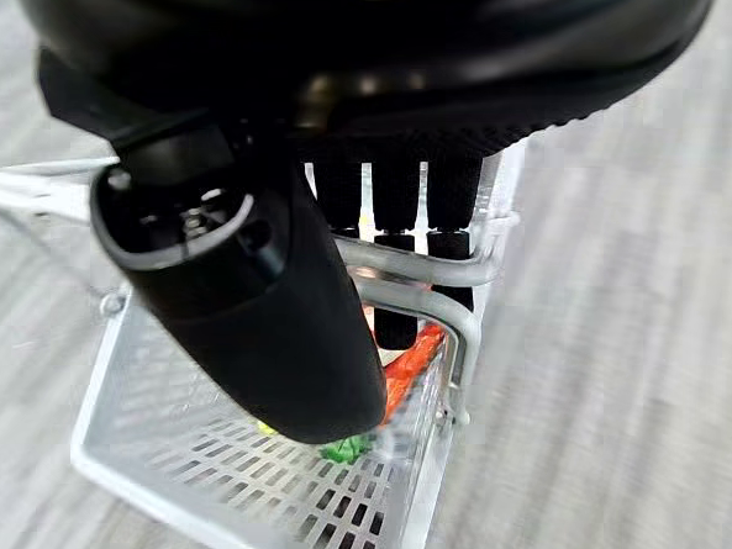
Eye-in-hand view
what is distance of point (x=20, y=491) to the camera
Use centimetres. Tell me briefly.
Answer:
59.1cm from the camera.
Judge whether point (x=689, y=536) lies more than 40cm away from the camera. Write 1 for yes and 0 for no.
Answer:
1
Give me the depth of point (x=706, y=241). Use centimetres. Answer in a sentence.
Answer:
I'd estimate 63.8cm.
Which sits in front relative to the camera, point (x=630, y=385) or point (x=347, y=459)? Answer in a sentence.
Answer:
That's point (x=347, y=459).
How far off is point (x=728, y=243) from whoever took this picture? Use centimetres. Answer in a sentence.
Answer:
It's about 63.4cm away.
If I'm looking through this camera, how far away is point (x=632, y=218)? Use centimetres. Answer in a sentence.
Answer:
The camera is 66.6cm from point (x=632, y=218).
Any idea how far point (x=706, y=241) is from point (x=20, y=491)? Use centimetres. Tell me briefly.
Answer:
Somewhere around 121.6cm.
